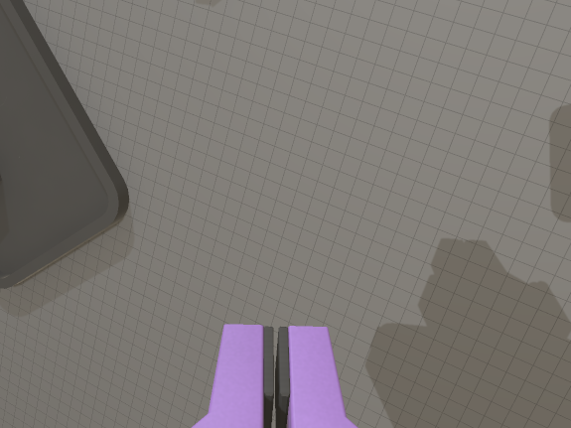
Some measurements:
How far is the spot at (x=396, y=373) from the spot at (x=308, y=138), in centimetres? approximately 14 centimetres
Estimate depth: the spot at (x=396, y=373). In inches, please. approximately 15 inches
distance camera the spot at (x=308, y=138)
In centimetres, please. approximately 37 centimetres
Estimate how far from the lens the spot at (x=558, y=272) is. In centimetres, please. approximately 34 centimetres
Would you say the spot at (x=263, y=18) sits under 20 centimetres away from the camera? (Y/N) N
